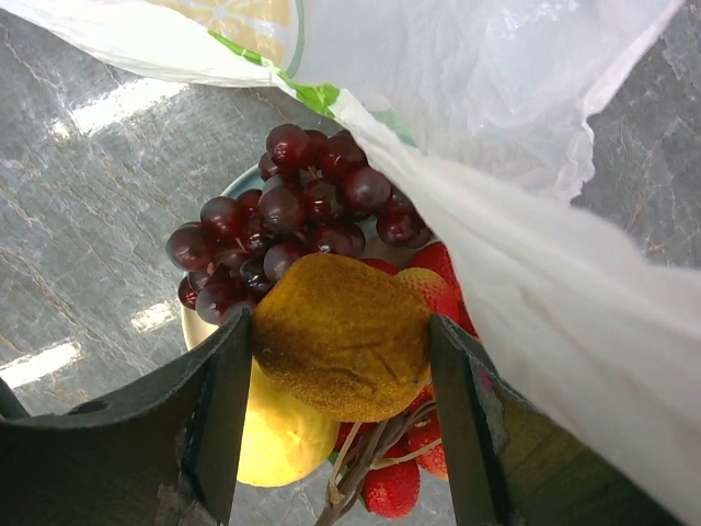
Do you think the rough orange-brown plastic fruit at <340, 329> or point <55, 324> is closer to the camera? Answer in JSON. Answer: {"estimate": "rough orange-brown plastic fruit at <340, 329>"}
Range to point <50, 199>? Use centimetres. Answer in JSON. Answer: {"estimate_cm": 24.3}
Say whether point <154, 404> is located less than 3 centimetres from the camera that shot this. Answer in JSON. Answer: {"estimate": false}
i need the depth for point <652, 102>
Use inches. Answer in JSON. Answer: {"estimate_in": 9.7}
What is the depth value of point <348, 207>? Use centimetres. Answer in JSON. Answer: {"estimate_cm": 19.3}
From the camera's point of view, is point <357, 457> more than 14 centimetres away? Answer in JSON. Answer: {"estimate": true}
